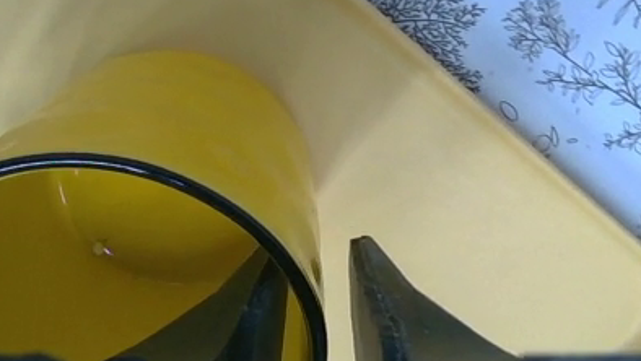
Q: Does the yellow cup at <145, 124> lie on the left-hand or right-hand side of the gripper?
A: left
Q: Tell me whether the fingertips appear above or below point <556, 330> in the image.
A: above
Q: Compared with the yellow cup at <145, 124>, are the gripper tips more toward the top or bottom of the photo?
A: bottom
